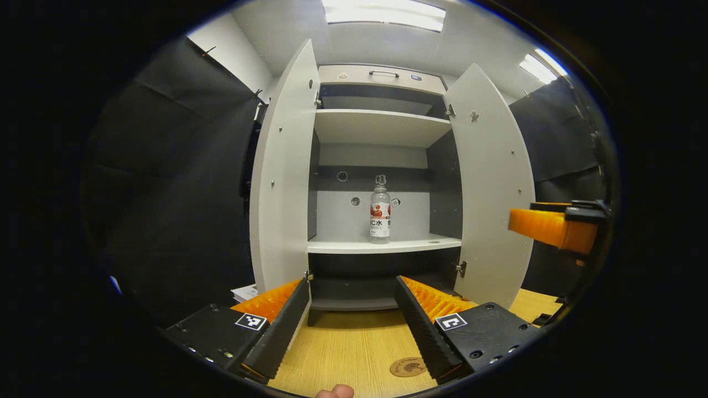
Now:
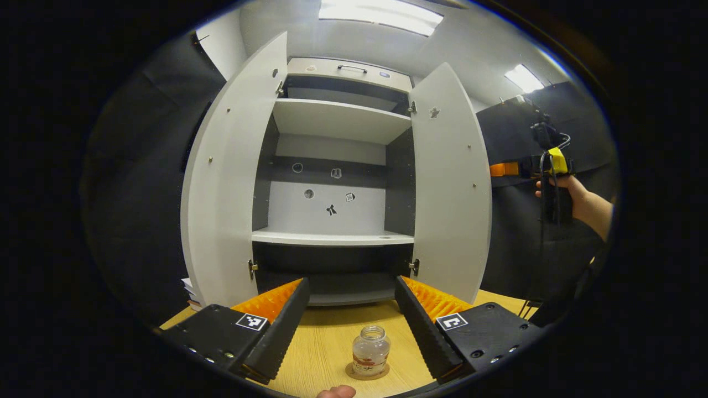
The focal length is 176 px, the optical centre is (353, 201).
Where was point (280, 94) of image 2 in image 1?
[318, 104]
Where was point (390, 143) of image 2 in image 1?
[430, 147]
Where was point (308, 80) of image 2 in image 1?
[342, 89]
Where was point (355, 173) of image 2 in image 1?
[399, 178]
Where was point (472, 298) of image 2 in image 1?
[510, 298]
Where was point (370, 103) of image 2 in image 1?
[405, 108]
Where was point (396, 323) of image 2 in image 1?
hidden
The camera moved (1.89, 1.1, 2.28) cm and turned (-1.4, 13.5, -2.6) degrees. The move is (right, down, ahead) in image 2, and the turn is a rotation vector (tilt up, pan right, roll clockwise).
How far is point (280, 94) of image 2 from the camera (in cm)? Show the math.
In image 1: (318, 104)
Lens distortion: too large to triangulate
Depth: about 43.2 cm
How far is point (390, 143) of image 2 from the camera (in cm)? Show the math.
In image 1: (430, 147)
Lens distortion: too large to triangulate
Depth: about 70.0 cm
